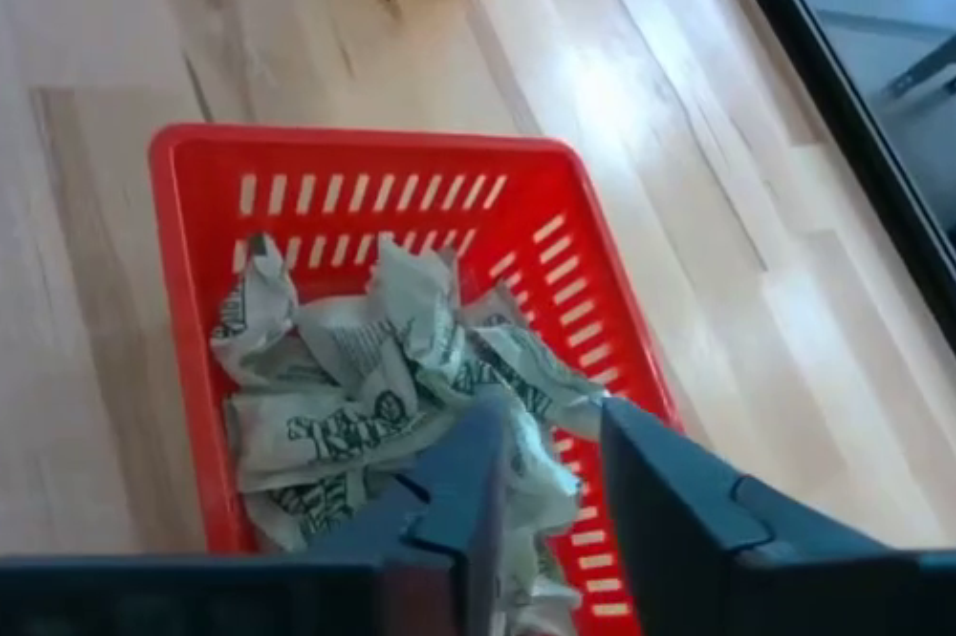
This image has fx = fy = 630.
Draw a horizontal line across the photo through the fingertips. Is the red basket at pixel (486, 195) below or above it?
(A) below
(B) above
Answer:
B
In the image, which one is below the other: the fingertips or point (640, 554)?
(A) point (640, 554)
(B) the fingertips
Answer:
A
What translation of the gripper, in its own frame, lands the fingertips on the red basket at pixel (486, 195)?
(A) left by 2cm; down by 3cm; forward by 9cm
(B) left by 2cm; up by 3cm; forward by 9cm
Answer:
B
